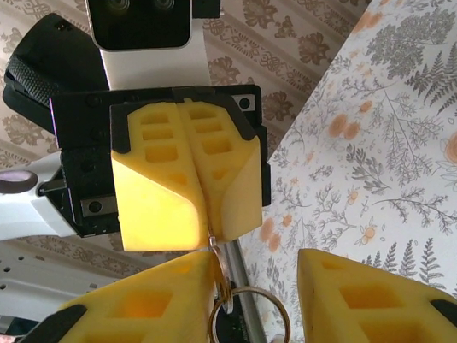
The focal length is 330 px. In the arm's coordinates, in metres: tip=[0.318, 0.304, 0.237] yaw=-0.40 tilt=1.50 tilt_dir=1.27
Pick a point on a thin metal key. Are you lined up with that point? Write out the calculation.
Thin metal key: at (212, 241)
Where the gripper would land if lowered straight down: (257, 264)
Gap right in the picture ~ -0.002 m
Gap up in the picture ~ 0.003 m
Picture right, in the arm's axes = (cos(yaw), sin(yaw)) = (cos(-0.40), sin(-0.40)) = (0.921, -0.389)
Picture up, in the arm's axes = (-sin(yaw), cos(yaw)) = (0.389, 0.921)
Move = gap right * picture right + gap up * picture up = -0.002 * (0.921, -0.389) + 0.003 * (0.389, 0.921) = (-0.001, 0.004) m
Goal = tip + move = (0.318, 0.304) + (-0.001, 0.004) = (0.317, 0.308) m
Length of the move = sqrt((-0.001)**2 + 0.004**2) = 0.004 m
Lined up (within 0.02 m)? 0.004 < 0.02, so yes
